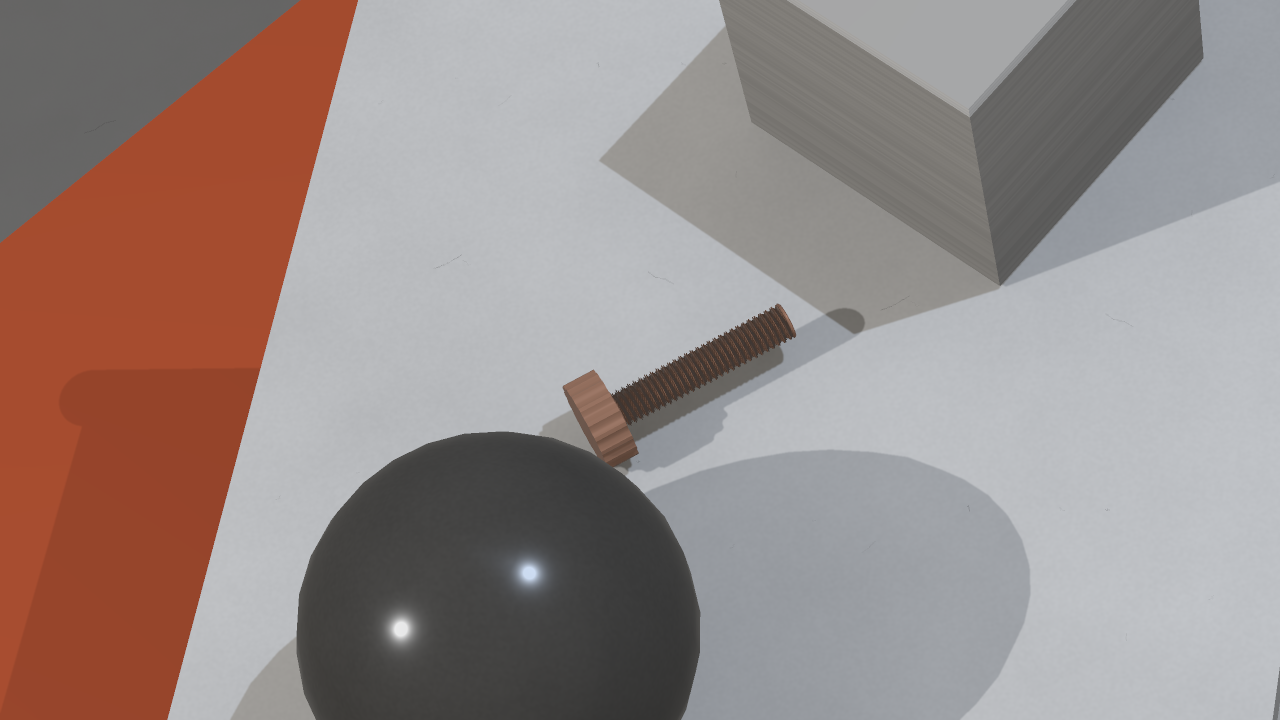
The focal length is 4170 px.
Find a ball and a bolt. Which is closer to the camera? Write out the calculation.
Ball: at (498, 592), depth ~ 55.8 cm
Bolt: at (667, 383), depth ~ 62.2 cm
Depths: 55.8 < 62.2
Closer: ball
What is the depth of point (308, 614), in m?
0.574
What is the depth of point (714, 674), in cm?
60.8
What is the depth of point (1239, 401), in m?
0.616
